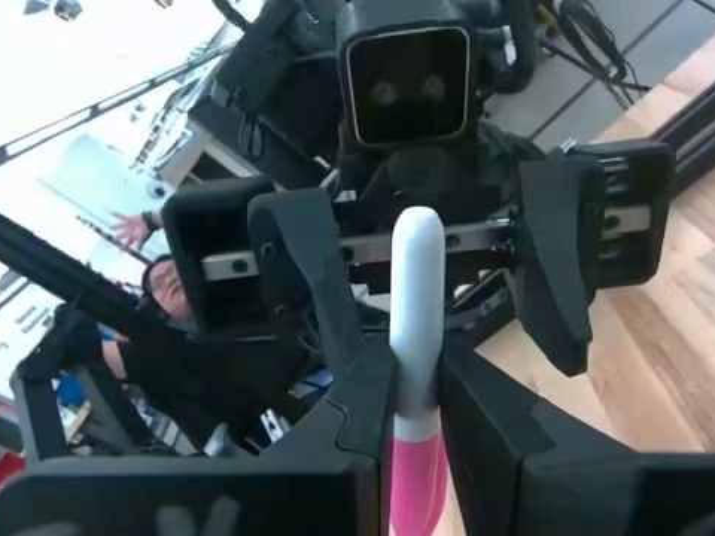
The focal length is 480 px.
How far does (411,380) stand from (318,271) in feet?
0.189

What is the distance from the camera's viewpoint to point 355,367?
0.089 metres

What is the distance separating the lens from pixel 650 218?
7.06 inches

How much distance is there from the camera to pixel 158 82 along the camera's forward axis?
13.144 feet

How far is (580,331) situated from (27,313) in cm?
575.5

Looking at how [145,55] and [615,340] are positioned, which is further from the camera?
[145,55]

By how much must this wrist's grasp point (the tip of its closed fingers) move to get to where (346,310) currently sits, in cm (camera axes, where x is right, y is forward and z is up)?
(-1.6, 2.2, 0.7)

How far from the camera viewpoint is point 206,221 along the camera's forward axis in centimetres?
18.2

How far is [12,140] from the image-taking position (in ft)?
10.918

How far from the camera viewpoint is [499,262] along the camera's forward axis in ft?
0.627

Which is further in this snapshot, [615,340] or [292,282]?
[615,340]

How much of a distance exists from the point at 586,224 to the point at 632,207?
0.101ft

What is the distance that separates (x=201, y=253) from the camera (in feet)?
0.612

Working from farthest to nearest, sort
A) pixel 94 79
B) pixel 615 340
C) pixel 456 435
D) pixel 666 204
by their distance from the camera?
pixel 94 79 > pixel 615 340 > pixel 666 204 > pixel 456 435

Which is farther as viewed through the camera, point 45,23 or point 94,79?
point 94,79

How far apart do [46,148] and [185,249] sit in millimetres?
4174

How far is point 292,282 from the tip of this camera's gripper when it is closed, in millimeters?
74

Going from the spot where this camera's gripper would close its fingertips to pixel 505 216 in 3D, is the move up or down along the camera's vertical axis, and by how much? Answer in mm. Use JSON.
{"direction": "up", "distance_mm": 39}

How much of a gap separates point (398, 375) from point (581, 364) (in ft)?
0.159

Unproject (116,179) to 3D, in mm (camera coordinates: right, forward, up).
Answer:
(-1910, 3861, 704)

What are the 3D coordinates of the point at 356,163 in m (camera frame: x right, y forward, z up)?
(0.000, 0.190, 0.041)

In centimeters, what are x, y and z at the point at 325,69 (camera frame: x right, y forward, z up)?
(-1.5, 23.1, 9.5)

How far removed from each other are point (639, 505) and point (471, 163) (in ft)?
0.537

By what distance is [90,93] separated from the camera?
371.4cm

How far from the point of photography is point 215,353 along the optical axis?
0.536 m

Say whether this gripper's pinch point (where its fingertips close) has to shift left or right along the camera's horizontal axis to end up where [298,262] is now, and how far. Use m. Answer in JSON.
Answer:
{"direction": "left", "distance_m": 0.031}

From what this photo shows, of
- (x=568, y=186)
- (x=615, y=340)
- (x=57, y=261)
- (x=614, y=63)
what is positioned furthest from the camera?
(x=614, y=63)
